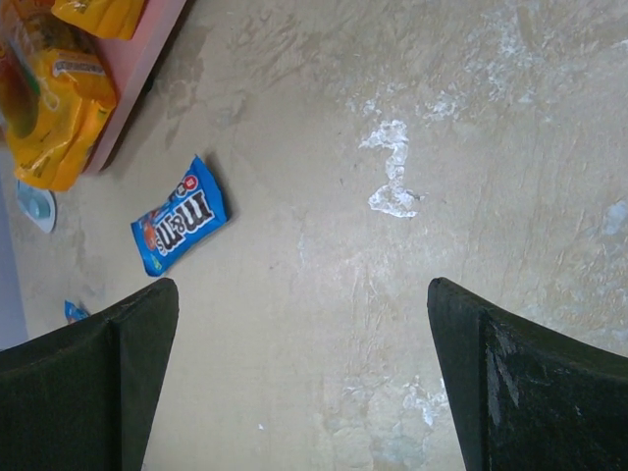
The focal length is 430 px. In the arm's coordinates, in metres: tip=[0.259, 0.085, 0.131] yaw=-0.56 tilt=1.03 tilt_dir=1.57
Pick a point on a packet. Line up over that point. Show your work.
Packet: at (173, 226)
Spot straight below the gripper: (449, 255)
Error right in the picture ~ -0.241 m
Error up in the picture ~ 0.010 m
Picture right, in the arm's axes = (cos(yaw), sin(yaw)) = (cos(-0.56), sin(-0.56)) = (0.847, -0.531)
Picture up, in the arm's axes = (-sin(yaw), cos(yaw)) = (0.531, 0.847)
Move = error right * picture right + error up * picture up = -0.241 * (0.847, -0.531) + 0.010 * (0.531, 0.847) = (-0.199, 0.136) m
Target = tip + move = (0.259, 0.085) + (-0.199, 0.136) = (0.060, 0.221) m
Distance to move = sqrt((-0.199)**2 + 0.136**2) = 0.241 m
Lined up to begin with (within 0.02 m)? 0.241 >= 0.02, so no
